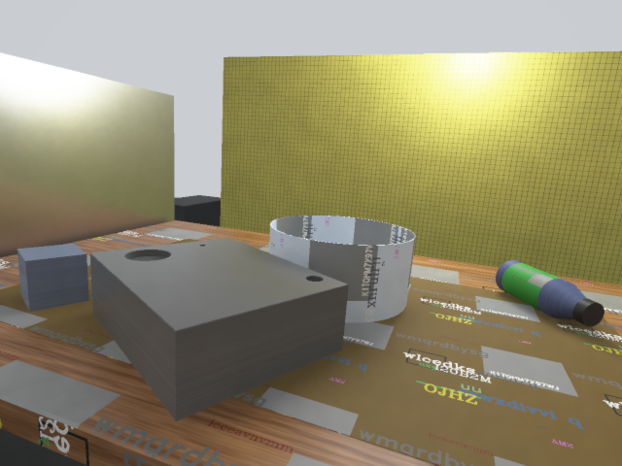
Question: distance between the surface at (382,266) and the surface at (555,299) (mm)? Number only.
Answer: 230

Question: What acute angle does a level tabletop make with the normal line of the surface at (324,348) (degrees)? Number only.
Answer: 0

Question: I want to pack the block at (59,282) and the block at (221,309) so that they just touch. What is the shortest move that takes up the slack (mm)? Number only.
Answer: 37

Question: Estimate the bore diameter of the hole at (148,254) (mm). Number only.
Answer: 46

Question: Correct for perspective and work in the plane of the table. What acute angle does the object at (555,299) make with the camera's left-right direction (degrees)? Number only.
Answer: 79

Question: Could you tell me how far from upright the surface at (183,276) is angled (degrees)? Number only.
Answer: 90

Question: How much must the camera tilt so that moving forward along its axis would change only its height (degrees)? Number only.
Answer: 78

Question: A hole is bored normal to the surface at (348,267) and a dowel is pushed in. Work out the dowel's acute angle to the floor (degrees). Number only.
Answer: 0

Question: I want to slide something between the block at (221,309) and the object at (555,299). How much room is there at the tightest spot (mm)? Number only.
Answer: 286

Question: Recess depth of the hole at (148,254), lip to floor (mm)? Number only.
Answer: 8

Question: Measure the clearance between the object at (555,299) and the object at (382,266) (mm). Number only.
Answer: 152

